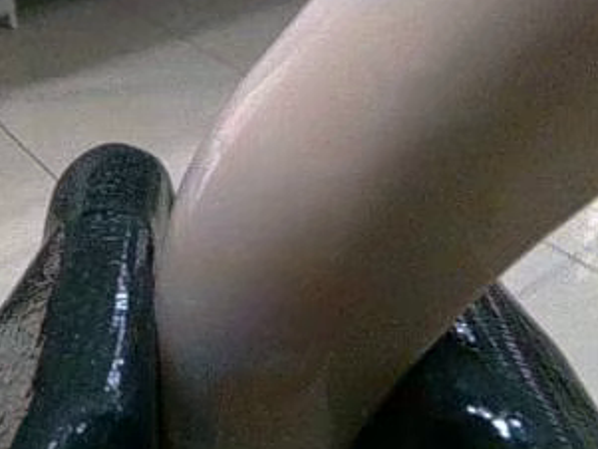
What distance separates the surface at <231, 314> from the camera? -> I'd say 0.062 meters.
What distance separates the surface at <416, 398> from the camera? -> I'd say 0.066 meters.
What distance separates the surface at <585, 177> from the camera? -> I'd say 0.066 meters.
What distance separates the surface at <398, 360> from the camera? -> I'd say 0.065 meters.
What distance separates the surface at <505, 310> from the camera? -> I'd say 0.071 meters.
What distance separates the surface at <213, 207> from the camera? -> I'd say 0.060 meters.
